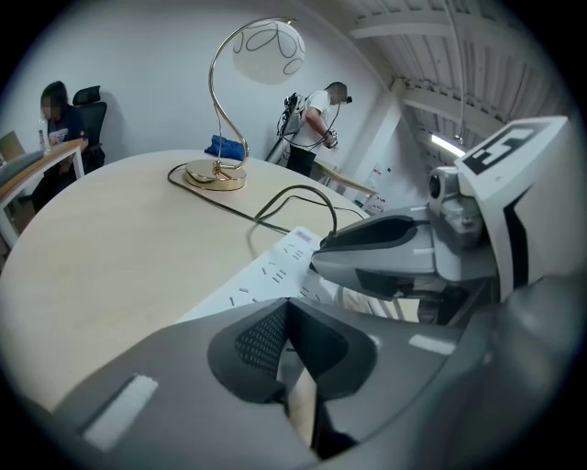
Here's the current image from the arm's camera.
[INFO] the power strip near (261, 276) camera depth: 11.9 cm
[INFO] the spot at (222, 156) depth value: 43.4 cm
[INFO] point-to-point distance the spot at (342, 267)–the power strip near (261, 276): 6.9 cm
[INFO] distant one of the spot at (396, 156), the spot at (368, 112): The spot at (396, 156)
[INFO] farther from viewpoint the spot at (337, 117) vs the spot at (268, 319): The spot at (337, 117)
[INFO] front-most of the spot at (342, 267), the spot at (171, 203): The spot at (342, 267)
